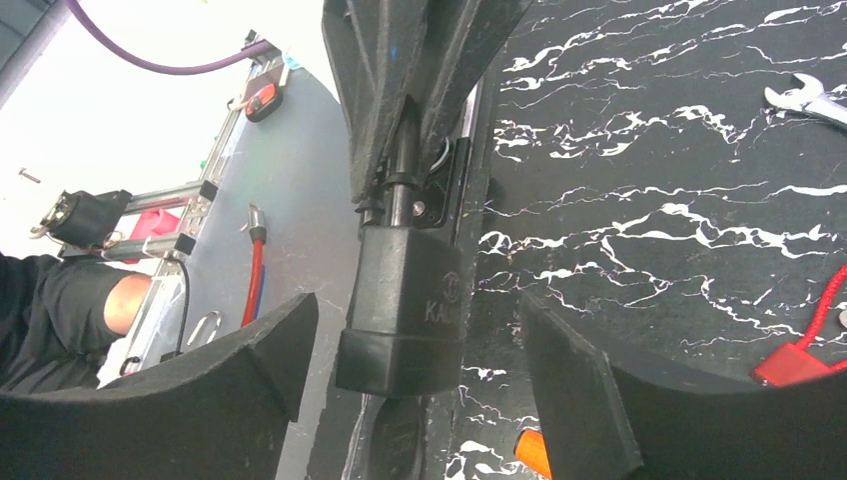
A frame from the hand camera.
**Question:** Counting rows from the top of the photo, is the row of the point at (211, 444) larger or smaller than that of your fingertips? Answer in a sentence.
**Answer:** The row number is larger for the point at (211, 444).

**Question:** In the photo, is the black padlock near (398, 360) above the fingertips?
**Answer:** No.

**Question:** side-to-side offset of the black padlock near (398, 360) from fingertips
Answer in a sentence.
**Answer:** The off-center distance of the black padlock near (398, 360) from the gripper centerline is 0.5 centimetres to the left.

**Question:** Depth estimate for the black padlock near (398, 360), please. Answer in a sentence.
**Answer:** The black padlock near (398, 360) has a depth from the camera of 11.4 centimetres.

